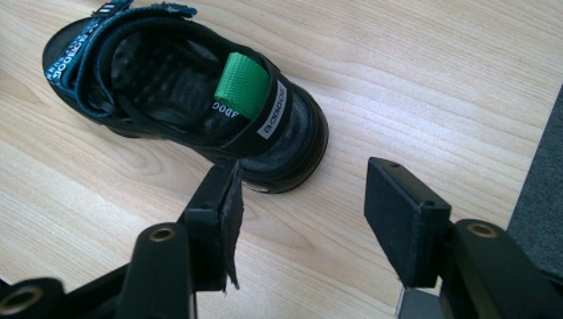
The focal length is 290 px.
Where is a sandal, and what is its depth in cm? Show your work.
Pixel: (145, 71)
Edge pixels: (58, 31), (326, 141)
Apparent size = √((326 − 58)² + (141 − 31)²) = 290 px
Physical size ≈ 18.4 cm
Depth = focal length × physical size ÷ apparent size = 290 × 18.4 ÷ 290 = 18.4 cm
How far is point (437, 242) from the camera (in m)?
0.07
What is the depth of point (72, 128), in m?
0.21
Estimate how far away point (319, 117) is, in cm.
16.9
